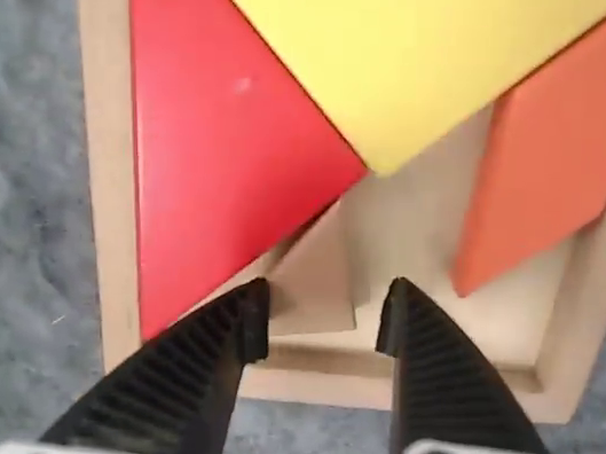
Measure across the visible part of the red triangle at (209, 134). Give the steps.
Actual span ≈ 4.1 cm
Edge pixels: (134, 137), (335, 131)
Span in pixels = sqrt((335 - 134)^2 + (137 - 131)^2) = 201 px
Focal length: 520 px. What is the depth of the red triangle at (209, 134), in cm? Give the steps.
Distance = focal length * actual span / span in pixels = 520 * 4.1 / 201 = 10.6 cm
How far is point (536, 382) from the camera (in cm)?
13.2
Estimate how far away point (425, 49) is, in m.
0.100
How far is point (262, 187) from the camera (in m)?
0.110
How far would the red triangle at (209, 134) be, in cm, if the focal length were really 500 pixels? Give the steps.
Distance = focal length * actual span / span in pixels = 500 * 4.1 / 201 = 10.2 cm
